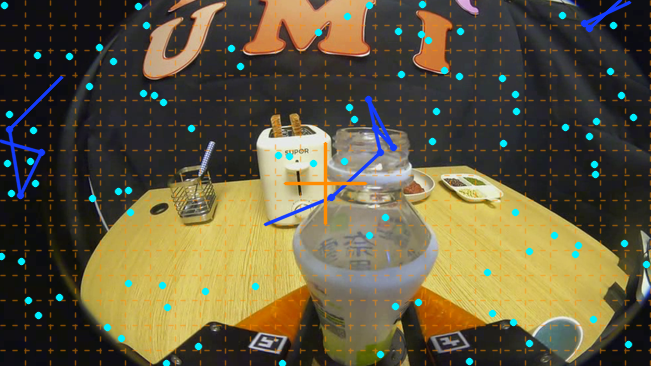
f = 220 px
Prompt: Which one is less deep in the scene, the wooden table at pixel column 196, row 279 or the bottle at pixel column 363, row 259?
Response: the bottle

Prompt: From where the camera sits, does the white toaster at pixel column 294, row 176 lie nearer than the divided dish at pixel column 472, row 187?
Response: yes

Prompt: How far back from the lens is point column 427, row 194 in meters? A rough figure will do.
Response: 0.46 m

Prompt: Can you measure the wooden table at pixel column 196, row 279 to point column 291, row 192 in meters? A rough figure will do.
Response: 0.22 m

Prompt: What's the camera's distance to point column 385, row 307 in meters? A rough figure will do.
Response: 0.07 m

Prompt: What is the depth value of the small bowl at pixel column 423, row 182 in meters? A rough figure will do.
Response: 0.52 m

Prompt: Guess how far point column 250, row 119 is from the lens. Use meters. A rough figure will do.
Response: 0.55 m

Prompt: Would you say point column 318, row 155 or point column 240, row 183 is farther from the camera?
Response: point column 240, row 183

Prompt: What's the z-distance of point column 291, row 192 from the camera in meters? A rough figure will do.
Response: 0.35 m

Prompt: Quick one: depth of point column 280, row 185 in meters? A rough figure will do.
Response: 0.34 m

